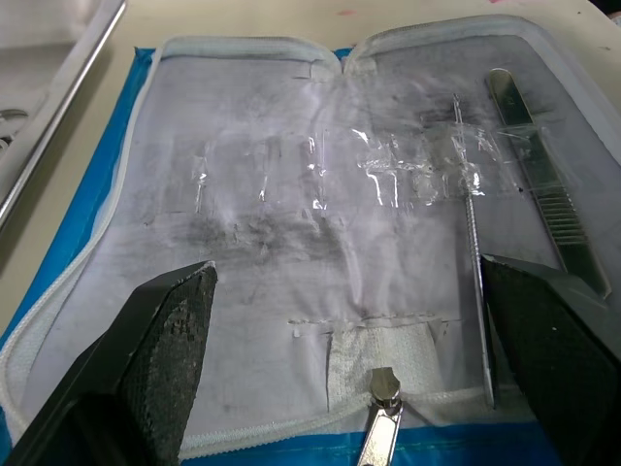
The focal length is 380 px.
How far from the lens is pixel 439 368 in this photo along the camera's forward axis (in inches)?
3.41

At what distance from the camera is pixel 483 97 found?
0.455ft

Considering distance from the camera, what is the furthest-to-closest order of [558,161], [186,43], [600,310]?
[186,43] → [558,161] → [600,310]

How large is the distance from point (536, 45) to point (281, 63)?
0.109 meters

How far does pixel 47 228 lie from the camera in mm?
135

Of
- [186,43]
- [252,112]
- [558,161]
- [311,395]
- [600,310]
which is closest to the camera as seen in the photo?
[600,310]

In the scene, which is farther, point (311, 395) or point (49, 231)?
point (49, 231)

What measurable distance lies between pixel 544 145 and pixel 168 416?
12.9 centimetres

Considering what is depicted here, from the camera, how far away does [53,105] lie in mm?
158

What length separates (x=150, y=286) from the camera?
7.4 centimetres

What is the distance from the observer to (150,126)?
0.149 metres

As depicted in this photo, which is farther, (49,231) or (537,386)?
(49,231)

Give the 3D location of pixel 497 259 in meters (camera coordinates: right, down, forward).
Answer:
(0.045, 0.007, 0.092)

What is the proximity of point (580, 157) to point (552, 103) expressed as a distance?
29 mm

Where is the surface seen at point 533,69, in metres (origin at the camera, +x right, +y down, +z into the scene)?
(0.087, -0.064, 0.149)

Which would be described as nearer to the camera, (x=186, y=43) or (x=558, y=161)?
(x=558, y=161)

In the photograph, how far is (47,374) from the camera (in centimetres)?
9.1

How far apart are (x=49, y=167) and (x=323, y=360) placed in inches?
5.62

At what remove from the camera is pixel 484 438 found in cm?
7.8

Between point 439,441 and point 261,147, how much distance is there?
105 mm

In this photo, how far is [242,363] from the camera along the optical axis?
0.305 feet

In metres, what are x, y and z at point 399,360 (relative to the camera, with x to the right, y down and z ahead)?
(0.020, 0.030, 0.088)

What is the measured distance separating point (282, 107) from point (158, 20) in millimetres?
135
